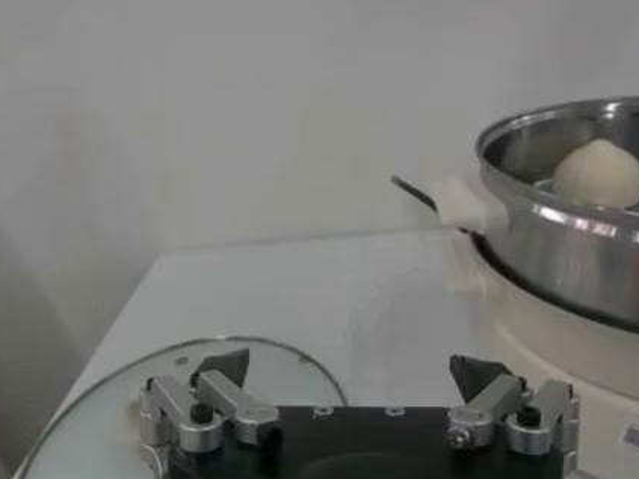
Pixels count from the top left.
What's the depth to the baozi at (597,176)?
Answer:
41.5cm
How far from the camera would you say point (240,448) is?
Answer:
15.5cm
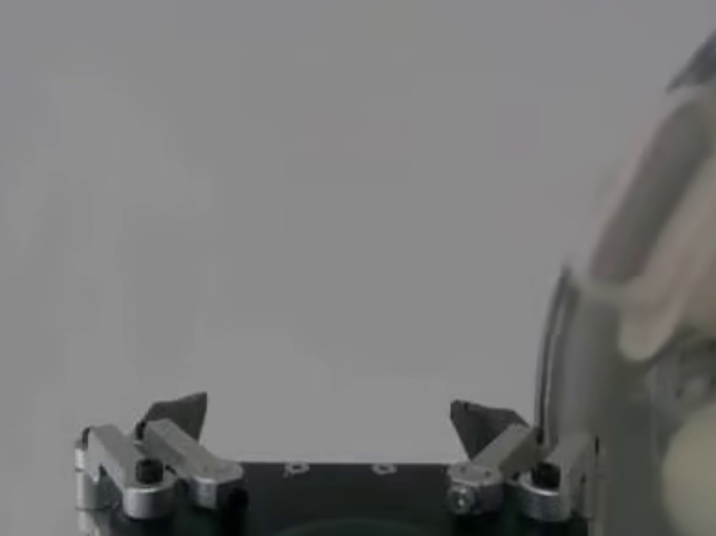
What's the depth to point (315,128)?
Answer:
55.2cm
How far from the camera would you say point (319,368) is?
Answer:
58.0cm
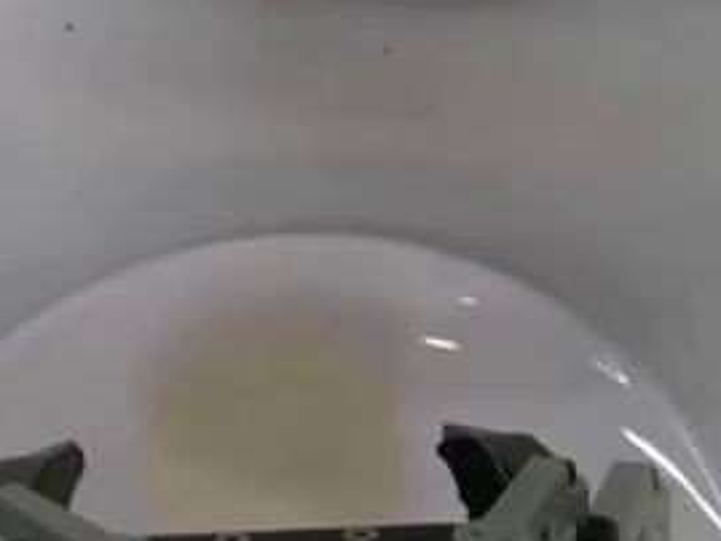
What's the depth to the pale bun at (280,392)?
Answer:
28.2cm
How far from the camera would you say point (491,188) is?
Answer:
32.0cm
